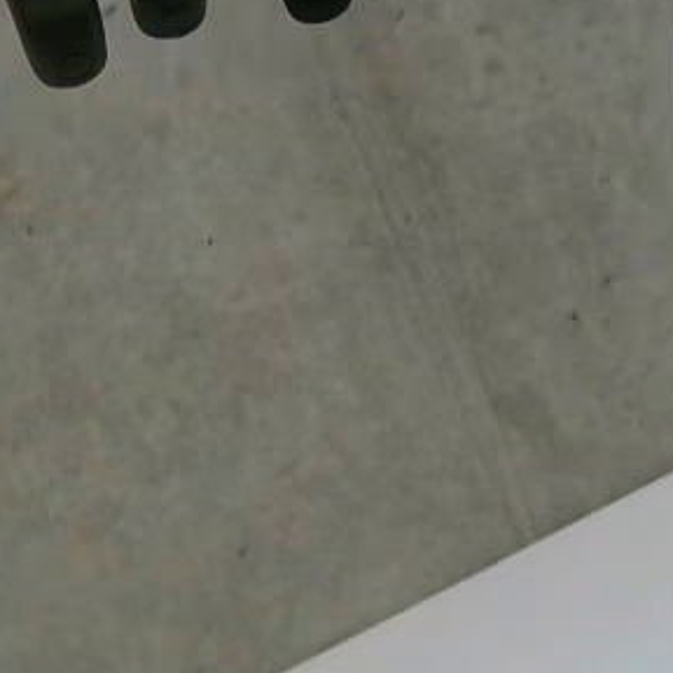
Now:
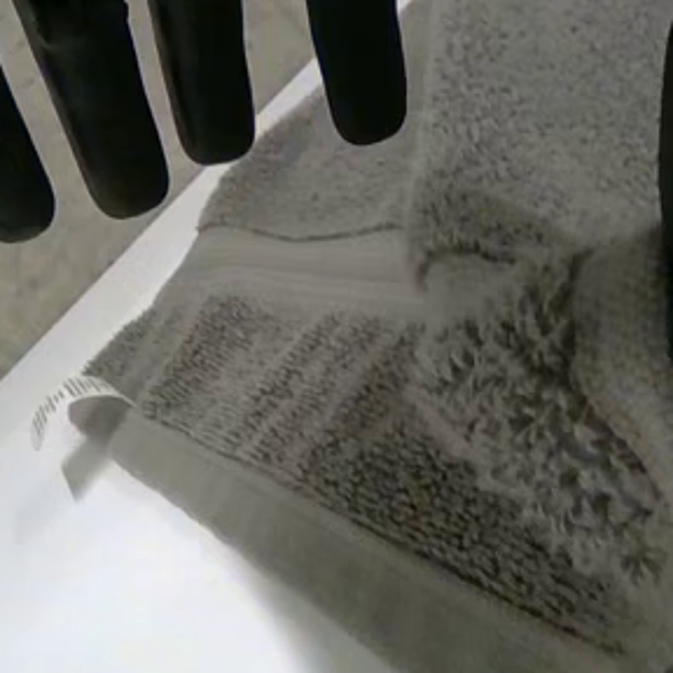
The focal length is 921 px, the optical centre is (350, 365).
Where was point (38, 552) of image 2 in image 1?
out of view
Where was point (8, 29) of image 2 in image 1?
[268, 461]
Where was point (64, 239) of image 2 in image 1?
[241, 641]
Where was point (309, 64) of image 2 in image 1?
[510, 558]
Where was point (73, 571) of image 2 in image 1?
out of view
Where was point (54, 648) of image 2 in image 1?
out of view
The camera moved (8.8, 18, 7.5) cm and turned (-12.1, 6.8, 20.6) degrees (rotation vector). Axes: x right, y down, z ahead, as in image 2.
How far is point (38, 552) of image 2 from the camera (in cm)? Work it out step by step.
Match in image 1: out of view, so can't triangulate
Depth ≈ 33.2 cm
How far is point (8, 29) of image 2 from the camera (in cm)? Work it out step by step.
Match in image 1: (268, 461)
Lens distortion: small
With the camera's turn undone = (268, 461) rotated by (12.1, -6.8, -20.6) degrees = (163, 313)
Shift in y = 313 - 29 = 284 px
Pixels from centre = 313 - 365 = -52 px
Depth = (focal length · move down - pixels from centre · move ahead) / shift = (921 · 18 - (-52) · 7.5) / 284 = (16578 - (-390)) / 284 = 16968 / 284 = 59.7 cm
